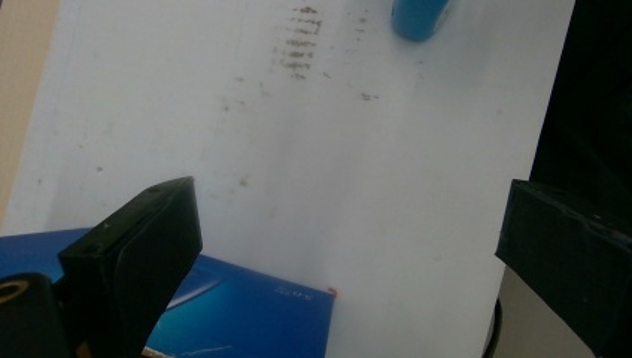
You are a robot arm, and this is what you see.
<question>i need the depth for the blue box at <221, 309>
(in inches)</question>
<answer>about 8.4 inches</answer>
